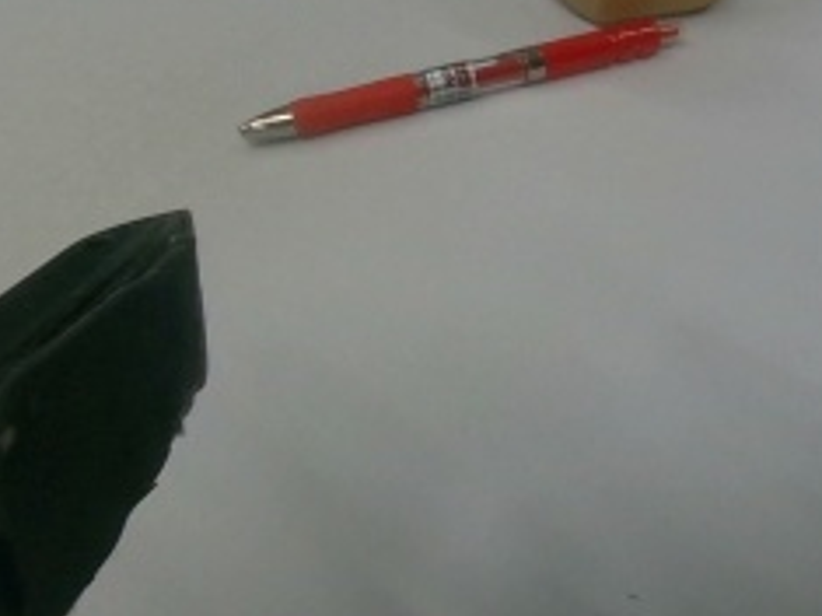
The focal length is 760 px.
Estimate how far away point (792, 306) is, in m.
0.186
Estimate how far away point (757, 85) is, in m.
0.251
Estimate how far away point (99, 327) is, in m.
0.065
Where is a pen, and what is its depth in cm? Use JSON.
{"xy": [386, 99], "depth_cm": 23.7}
